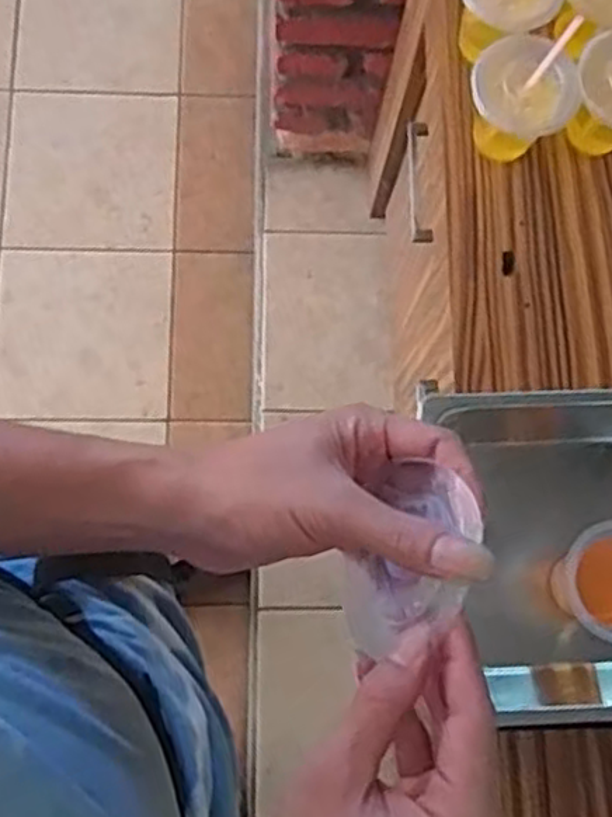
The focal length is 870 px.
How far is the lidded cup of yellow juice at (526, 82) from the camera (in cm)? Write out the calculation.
Edges: (516, 33), (516, 159)
Actual size ≈ 10.8 cm
Size in the image = 159 - 33 = 126 px
Depth = focal length · actual size / size in the image = 870 · 10.8 / 126 = 74.6 cm
